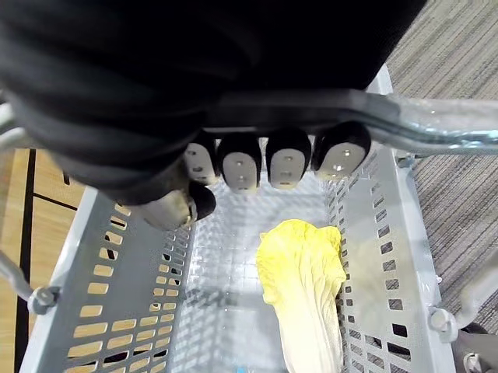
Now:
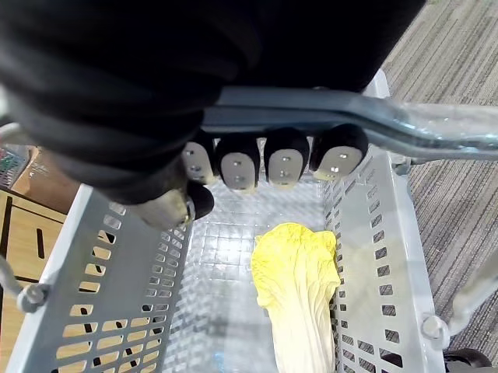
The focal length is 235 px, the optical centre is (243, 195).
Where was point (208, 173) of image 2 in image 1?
on the gripper
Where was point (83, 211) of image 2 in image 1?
moved
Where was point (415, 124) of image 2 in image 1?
moved
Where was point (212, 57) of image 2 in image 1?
on the gripper
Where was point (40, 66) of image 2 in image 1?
on the gripper
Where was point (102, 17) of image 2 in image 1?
on the gripper
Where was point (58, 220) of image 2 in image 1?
hidden
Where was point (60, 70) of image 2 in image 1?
on the gripper
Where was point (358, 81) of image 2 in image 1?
on the gripper
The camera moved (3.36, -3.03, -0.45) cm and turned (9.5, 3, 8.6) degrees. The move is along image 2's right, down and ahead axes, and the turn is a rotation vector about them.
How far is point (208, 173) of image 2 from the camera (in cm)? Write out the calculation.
Match in image 1: it moves with the camera, so can't triangulate
Depth ≈ 9.4 cm
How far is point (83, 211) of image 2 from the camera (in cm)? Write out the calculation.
Match in image 1: it moved, so can't triangulate
Depth ≈ 17.2 cm
